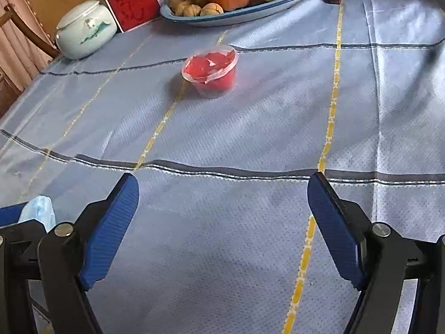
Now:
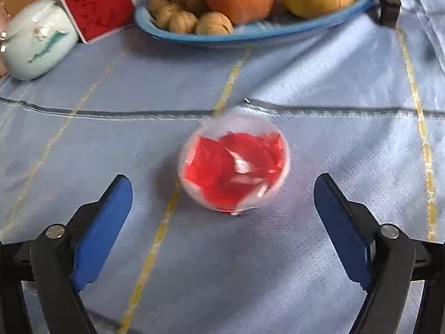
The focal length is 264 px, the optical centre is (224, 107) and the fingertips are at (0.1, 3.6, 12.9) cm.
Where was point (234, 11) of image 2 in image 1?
[224, 1]
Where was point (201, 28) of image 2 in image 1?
[203, 13]
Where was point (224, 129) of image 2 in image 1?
[206, 52]
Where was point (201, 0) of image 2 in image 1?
out of view
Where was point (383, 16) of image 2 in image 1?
out of view
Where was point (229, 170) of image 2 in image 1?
[206, 66]
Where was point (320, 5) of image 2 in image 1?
out of view
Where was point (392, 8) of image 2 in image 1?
out of view
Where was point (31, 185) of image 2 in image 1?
[83, 112]
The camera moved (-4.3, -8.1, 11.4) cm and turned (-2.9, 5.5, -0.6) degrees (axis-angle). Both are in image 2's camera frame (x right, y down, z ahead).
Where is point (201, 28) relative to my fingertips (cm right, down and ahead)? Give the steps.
In image 1: (203, 13)
Lens distortion: too large to triangulate
Estimated depth ~ 23.8 cm
Right of the camera ~ -2.1 cm
Down from the camera ~ -7.3 cm
From the fingertips = (right, down, depth) - fingertips = (-2.1, -7.3, 23.8) - (0.1, 3.6, 12.9) = (-2.2, -10.9, 10.9) cm
Is that point where the fingertips would close? no
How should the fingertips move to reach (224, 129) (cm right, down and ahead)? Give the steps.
In image 1: (206, 52)
Lens distortion: small
With the camera's turn undone = (206, 52) rotated by (2.9, -5.5, 0.6) degrees = (181, 37)
Shift in y = 37 - 129 = -92 px
Pixels from centre = 37 - 107 = -70 px
Depth = (focal length * move down - pixels from centre * move ahead) / shift = (264 * (-8.1) - (-70) * 11.4) / (-92) = (-2138.4 - (-798)) / (-92) = -1340.4 / (-92) = 14.6 cm
Right of the camera = (x - centre x) * depth / focal length = (224 - 224) * 14.6 / 264 = 0.0 cm
Down from the camera = (y - centre y) * depth / focal length = (129 - 107) * 14.6 / 264 = 1.2 cm
From the fingertips = (right, down, depth) - fingertips = (0.0, 1.2, 14.6) - (0.1, 3.6, 12.9) = (-0.1, -2.4, 1.7) cm
Is that point where the fingertips would close? no
